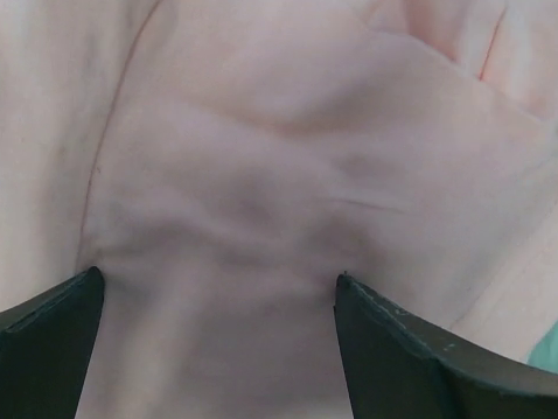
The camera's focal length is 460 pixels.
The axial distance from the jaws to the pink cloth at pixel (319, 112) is 1.5 inches.
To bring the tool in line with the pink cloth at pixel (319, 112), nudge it right.
